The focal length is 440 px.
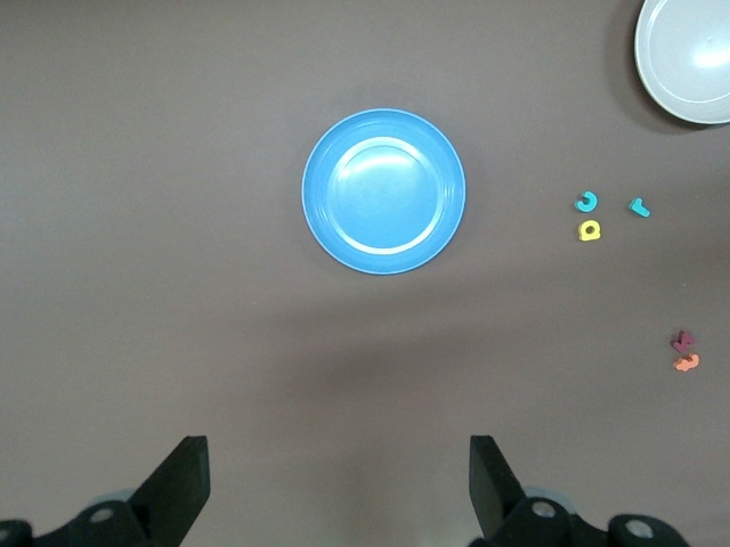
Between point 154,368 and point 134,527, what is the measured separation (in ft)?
1.810

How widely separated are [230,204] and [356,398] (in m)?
0.304

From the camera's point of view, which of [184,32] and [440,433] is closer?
[184,32]

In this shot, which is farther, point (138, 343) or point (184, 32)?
point (138, 343)

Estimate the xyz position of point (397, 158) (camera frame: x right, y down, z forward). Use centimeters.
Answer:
(3.6, -14.8, 54.5)

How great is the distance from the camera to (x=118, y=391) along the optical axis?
0.599 meters

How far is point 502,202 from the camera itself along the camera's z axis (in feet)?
1.838

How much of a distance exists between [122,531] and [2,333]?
25.68 inches

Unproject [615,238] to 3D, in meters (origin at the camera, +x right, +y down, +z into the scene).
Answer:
(0.319, -0.051, 0.568)

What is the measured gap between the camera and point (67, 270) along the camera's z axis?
57.1 cm

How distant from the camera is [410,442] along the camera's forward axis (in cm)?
61.3

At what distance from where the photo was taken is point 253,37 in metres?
0.526

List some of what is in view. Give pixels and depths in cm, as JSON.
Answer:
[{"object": "blue plate", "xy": [384, 190], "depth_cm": 55.2}]

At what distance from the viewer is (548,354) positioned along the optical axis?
0.593m

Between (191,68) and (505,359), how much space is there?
544 mm

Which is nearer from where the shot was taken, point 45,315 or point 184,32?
point 184,32

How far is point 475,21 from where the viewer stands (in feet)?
1.718

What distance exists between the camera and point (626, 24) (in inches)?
20.63
